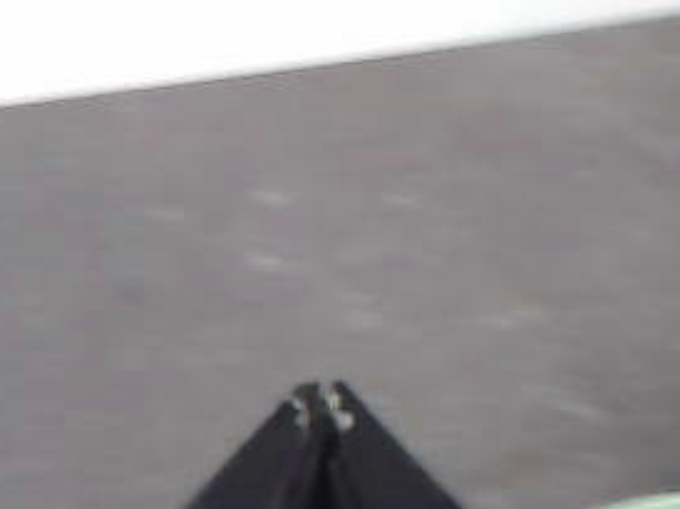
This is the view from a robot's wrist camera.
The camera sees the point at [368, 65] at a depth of 856 mm.
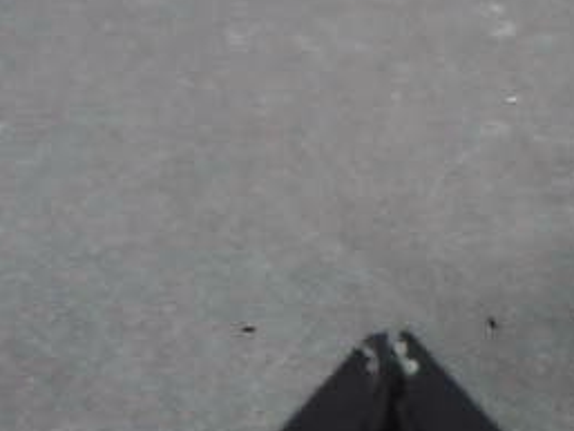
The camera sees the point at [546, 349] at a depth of 299 mm.
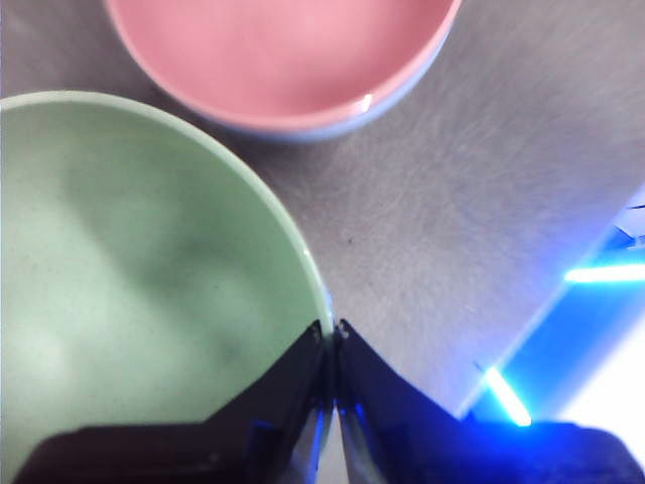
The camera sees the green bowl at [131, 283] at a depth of 172 mm.
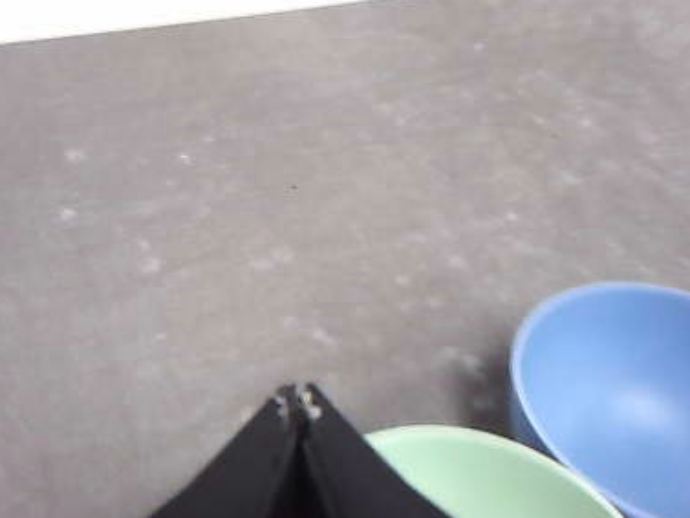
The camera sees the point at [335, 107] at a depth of 698 mm.
